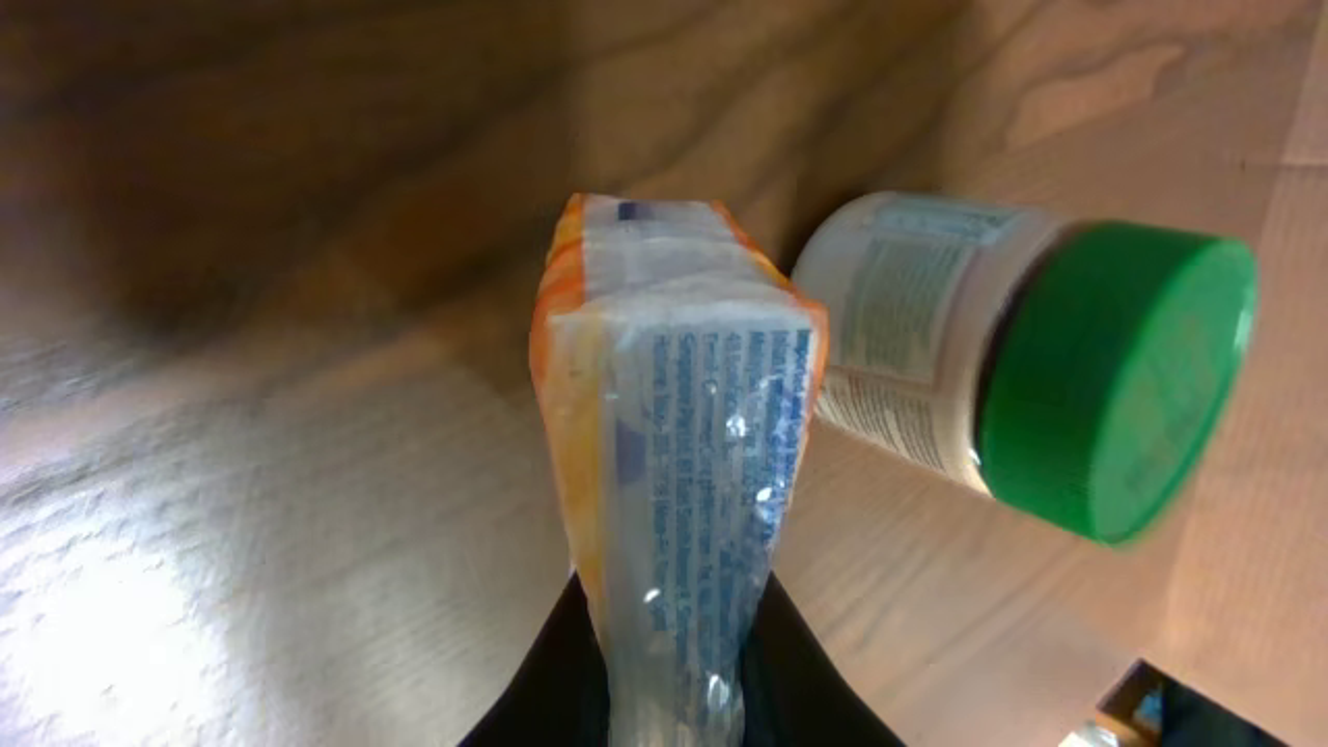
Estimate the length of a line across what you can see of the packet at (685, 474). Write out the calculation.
Physical size ≈ 2.2 cm
Endpoints: (555, 466), (791, 481)
Apparent size = √((791 − 555)² + (481 − 466)²) = 236 px
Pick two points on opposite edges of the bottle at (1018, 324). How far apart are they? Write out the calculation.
Physical size ≈ 6.3 cm
Endpoints: (990, 496), (1037, 209)
Apparent size = √((1037 − 990)² + (496 − 209)²) = 291 px
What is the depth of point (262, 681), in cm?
13.3
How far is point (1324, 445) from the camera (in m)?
0.409
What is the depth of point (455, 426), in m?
0.141
